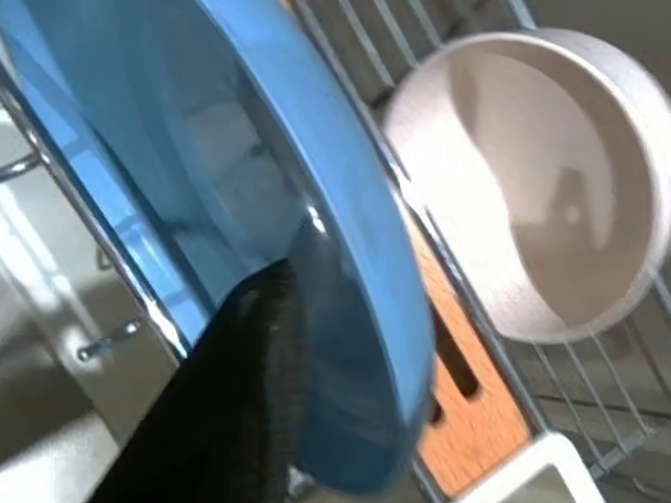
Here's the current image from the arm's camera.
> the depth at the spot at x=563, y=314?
12.1 in.
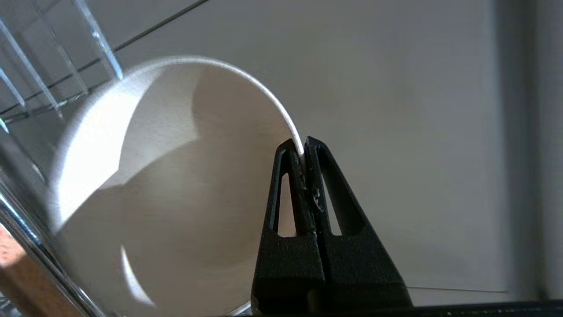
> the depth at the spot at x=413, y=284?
11.0 in.
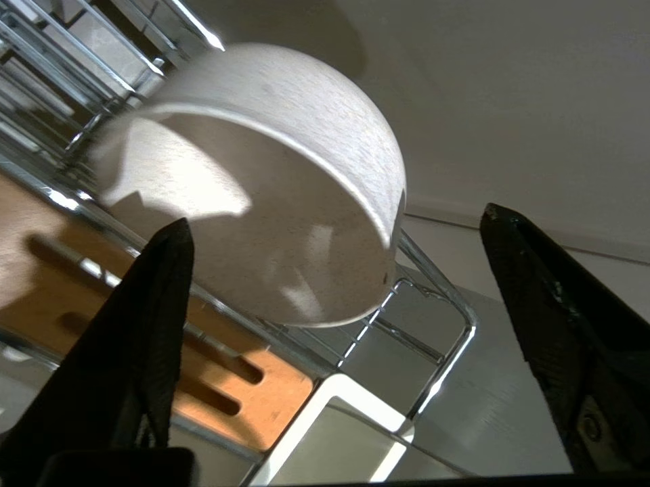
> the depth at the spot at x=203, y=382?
7.3 in.
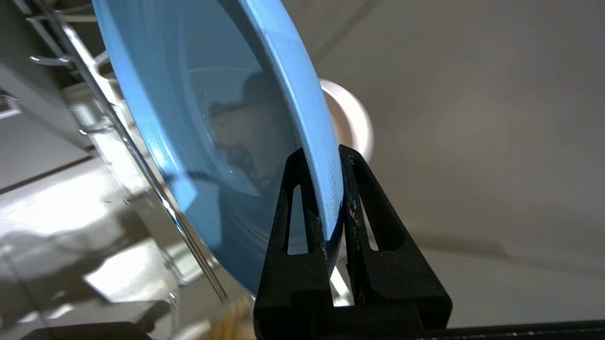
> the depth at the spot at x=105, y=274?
28.4 in.
